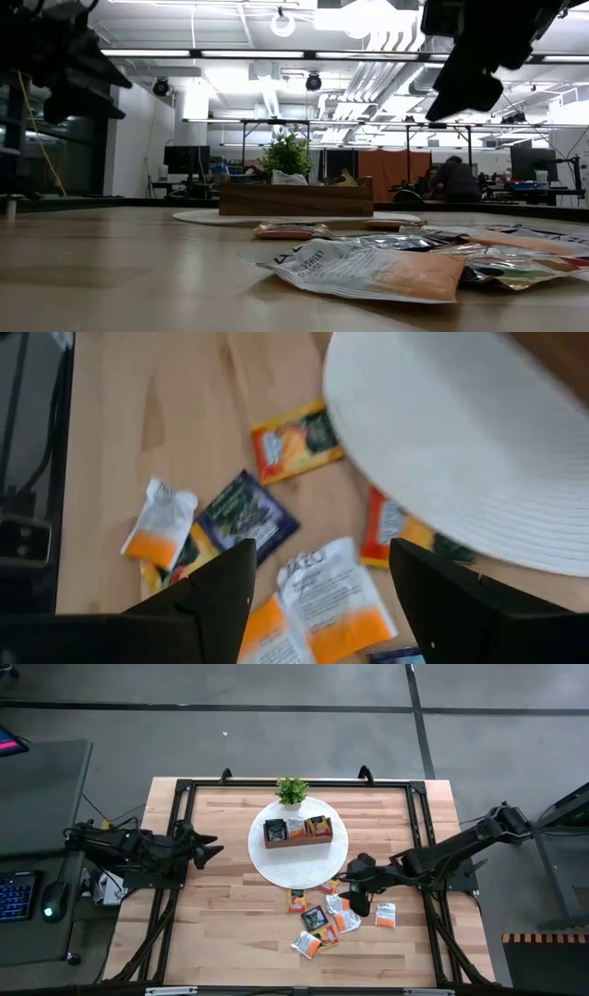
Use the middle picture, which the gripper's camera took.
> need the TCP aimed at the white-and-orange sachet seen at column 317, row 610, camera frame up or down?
Down
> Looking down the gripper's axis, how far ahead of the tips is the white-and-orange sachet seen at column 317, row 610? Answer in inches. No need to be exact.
3 inches
